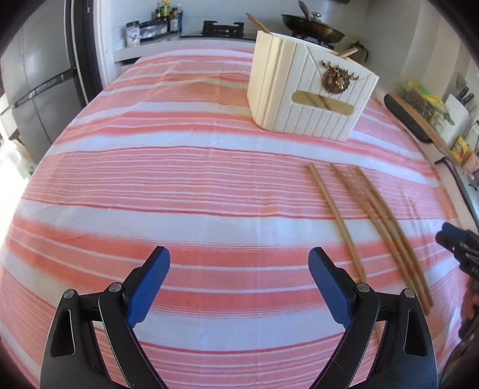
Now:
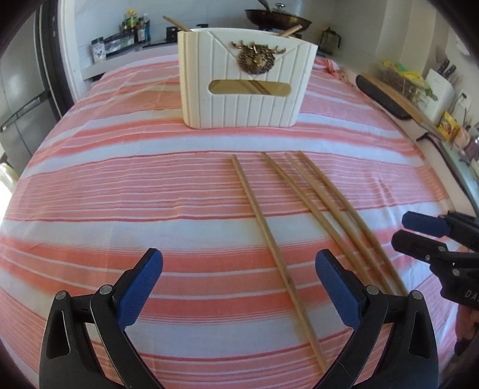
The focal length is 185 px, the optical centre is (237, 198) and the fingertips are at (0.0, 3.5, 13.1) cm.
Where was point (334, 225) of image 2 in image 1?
[385, 230]
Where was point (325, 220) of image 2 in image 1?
[379, 225]
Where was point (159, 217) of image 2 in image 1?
[254, 213]
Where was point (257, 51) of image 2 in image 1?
[338, 74]
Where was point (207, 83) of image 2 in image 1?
[291, 93]
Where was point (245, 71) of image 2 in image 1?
[325, 89]
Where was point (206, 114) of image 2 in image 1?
[281, 119]
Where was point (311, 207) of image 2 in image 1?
[370, 214]
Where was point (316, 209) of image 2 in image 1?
[373, 216]
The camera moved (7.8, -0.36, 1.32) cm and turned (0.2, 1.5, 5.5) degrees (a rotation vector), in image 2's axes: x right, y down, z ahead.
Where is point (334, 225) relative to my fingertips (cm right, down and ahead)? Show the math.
Match in image 1: (385, 230)
Lens distortion: too large to triangulate
Depth ≈ 15.3 cm
Right of the camera ≈ 8.9 cm
Down from the camera ≈ 2.5 cm
Offset = (right, down, depth) − fingertips = (8.9, 2.5, 15.3) − (0.0, 3.5, 13.1) = (8.9, -1.0, 2.2) cm
Between the fingers? no
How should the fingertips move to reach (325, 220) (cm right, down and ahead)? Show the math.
Match in image 1: (379, 225)
Lens distortion: too large to triangulate
Depth ≈ 15.3 cm
Right of the camera ≈ 7.9 cm
Down from the camera ≈ 2.0 cm
Offset = (right, down, depth) − fingertips = (7.9, 2.0, 15.3) − (0.0, 3.5, 13.1) = (7.9, -1.5, 2.2) cm
Between the fingers? no
